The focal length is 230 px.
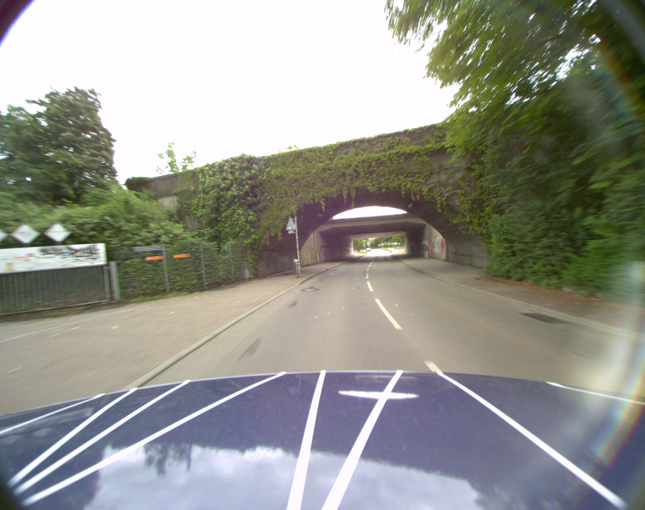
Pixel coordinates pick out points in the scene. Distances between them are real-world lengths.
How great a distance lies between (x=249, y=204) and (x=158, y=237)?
5.50 meters

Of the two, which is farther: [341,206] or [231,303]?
[341,206]

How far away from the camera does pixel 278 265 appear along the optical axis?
734 inches

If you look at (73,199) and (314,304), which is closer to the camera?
(314,304)

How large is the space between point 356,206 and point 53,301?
18.5 meters

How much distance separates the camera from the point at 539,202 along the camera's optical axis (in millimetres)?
7589

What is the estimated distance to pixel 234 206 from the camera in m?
14.7

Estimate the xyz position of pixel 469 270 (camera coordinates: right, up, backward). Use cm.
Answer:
(908, -80, -1411)

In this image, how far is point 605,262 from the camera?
584 cm

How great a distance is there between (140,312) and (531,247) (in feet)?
43.8

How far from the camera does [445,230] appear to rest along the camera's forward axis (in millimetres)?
17840

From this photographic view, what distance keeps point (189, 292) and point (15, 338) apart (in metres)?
4.83

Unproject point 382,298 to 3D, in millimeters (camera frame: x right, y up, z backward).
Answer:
(2177, -1503, -8340)

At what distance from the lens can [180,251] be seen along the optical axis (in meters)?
10.1

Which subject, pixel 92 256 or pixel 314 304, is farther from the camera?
pixel 92 256

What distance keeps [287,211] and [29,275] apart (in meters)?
11.1

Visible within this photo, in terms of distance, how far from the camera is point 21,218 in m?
9.65

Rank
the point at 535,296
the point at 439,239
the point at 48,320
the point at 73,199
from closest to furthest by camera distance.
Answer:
1. the point at 535,296
2. the point at 48,320
3. the point at 73,199
4. the point at 439,239

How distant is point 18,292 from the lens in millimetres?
8879

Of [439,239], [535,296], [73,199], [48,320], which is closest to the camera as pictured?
[535,296]

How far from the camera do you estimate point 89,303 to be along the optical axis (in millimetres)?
9214

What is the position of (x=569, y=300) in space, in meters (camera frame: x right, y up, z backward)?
(6.84, -1.19, -6.31)

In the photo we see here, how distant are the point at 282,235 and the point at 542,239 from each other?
1239 cm
